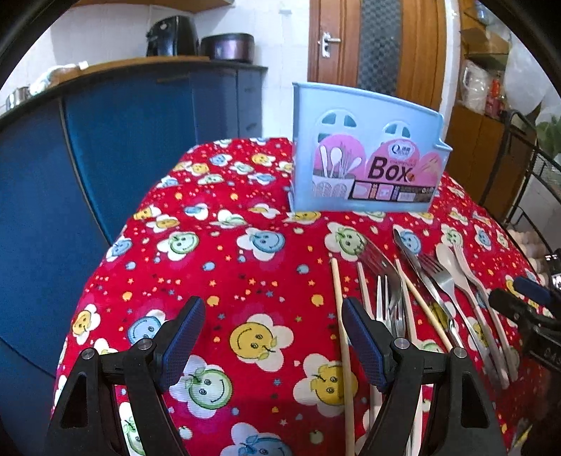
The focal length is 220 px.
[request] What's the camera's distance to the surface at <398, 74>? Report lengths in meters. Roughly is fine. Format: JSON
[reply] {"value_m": 0.95}
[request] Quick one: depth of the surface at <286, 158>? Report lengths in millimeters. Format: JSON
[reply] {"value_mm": 371}
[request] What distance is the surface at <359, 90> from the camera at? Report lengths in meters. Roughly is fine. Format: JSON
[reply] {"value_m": 0.15}
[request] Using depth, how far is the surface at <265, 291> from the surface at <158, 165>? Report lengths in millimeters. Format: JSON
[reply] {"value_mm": 587}
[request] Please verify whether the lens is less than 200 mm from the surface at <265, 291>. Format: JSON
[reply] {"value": true}
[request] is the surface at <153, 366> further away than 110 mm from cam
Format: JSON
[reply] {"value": false}
